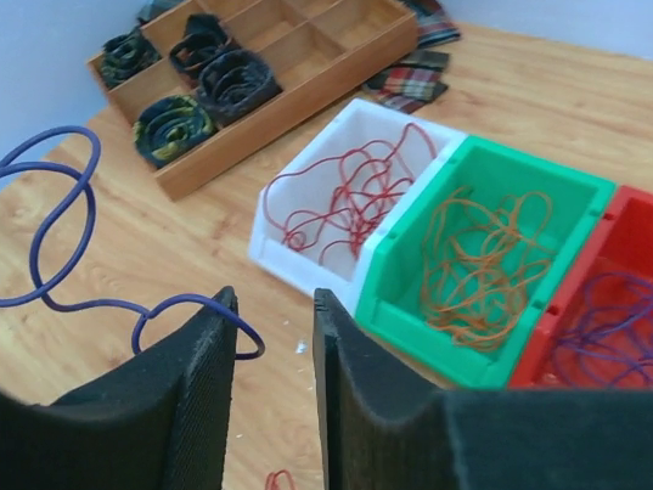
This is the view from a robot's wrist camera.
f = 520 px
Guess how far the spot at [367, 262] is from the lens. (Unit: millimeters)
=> 400mm
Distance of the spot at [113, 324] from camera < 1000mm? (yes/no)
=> yes
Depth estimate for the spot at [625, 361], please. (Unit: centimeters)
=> 38.6cm
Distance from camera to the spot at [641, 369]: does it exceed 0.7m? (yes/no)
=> no
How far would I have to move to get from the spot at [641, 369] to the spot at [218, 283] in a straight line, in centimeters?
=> 35.3cm
